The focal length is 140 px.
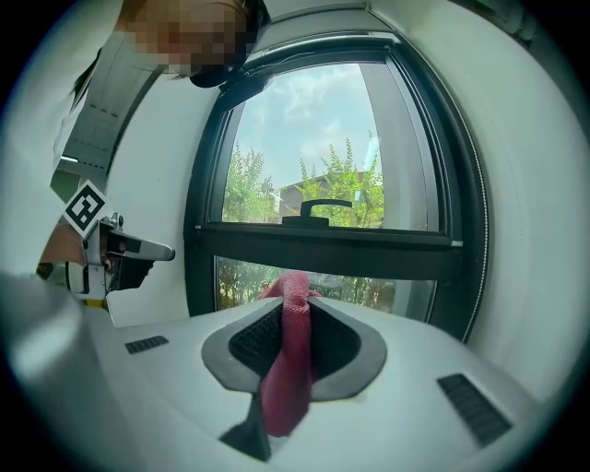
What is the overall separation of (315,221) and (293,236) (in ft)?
0.219

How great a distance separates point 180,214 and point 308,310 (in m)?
0.464

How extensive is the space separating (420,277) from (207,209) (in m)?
0.605

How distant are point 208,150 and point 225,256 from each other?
14.67 inches

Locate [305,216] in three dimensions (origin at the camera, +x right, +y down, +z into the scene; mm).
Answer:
(21, -40, 340)

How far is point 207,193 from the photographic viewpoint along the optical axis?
406 mm

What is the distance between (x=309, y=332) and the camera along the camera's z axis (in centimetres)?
8.5

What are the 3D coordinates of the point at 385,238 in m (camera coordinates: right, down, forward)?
(0.174, 0.012, 0.248)

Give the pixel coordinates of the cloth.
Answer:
(287,369)

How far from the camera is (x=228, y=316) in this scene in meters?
0.067

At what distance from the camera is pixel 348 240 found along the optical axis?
0.274 meters

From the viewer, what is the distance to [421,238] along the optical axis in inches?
8.89

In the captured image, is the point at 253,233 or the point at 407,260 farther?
the point at 253,233

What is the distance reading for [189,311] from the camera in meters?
0.369

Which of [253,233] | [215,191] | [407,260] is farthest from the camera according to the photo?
[215,191]

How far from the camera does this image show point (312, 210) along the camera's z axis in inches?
13.40

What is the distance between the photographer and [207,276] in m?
0.459

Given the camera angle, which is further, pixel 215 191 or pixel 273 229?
pixel 215 191
